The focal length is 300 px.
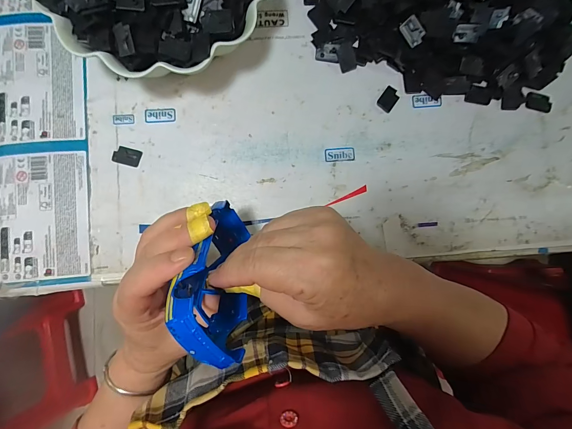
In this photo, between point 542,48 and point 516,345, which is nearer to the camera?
point 516,345

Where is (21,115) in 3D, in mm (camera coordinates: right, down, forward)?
(-284, -106, 323)

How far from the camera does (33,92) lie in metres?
0.325

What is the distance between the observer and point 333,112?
0.336m

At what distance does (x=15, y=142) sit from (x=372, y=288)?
389 millimetres

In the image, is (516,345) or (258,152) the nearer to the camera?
(516,345)

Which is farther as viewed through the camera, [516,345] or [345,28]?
[345,28]

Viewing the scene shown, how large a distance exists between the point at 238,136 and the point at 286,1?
0.548 ft

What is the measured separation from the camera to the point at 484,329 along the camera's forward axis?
0.219 m

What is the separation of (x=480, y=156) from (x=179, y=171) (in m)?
0.331

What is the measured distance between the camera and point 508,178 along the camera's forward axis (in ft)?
1.089

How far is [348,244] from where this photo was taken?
17.8 centimetres

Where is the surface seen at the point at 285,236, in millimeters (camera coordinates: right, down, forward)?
(0, 13, 181)

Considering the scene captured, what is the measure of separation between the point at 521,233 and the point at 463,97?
164 millimetres

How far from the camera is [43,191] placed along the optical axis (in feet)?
1.041

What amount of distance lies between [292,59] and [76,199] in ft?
0.923

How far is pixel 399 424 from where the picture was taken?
175 mm

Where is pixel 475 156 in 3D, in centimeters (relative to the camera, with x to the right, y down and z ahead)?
(21.0, -6.4, 33.2)

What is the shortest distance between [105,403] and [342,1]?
44.9 centimetres

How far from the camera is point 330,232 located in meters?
0.175

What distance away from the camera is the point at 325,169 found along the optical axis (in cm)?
33.1
